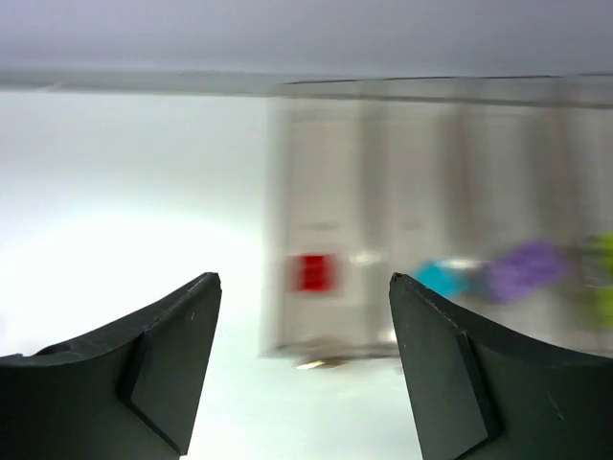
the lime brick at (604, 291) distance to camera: 0.317 meters.
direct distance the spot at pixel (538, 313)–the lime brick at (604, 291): 0.058 meters.
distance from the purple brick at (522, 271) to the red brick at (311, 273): 0.167 meters.
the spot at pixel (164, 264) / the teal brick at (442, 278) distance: 0.253 meters.
